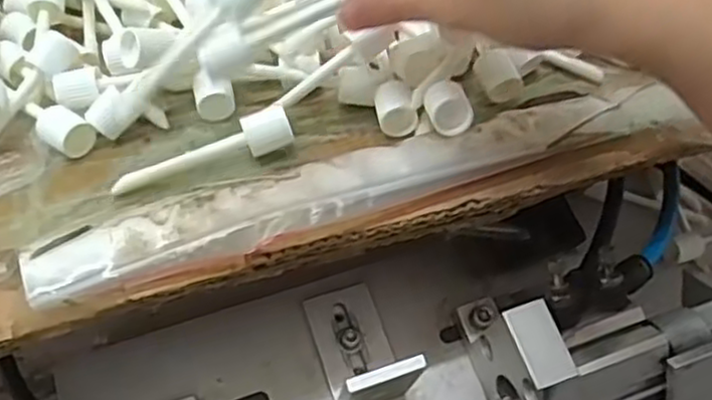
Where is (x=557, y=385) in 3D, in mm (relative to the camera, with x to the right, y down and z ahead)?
(85, 78, 309)

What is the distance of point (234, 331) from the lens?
1.236 feet

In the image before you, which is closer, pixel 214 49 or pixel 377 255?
pixel 214 49

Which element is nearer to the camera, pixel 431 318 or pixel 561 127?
pixel 561 127

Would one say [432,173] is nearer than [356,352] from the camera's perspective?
Yes

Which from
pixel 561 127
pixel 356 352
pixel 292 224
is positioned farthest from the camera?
pixel 356 352

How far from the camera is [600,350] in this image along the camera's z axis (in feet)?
1.065

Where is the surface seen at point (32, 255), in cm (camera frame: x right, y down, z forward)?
(-12.7, 2.2, 28.7)

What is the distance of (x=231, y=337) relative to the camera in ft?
1.230

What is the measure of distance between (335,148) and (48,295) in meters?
0.138

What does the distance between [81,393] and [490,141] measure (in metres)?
0.225

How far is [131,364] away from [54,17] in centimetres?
18.8

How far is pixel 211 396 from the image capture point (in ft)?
1.177

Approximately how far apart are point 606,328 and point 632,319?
13 mm

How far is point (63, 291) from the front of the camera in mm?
281

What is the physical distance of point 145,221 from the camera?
0.970 feet

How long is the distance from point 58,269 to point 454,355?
198mm

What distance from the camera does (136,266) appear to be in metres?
0.284

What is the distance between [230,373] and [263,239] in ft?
0.354

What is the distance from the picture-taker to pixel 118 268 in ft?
0.929

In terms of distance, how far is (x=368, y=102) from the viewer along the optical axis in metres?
0.351

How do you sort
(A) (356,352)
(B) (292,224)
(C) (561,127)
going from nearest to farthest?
1. (B) (292,224)
2. (C) (561,127)
3. (A) (356,352)

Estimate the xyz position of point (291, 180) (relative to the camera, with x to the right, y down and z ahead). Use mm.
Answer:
(-27, -8, 307)
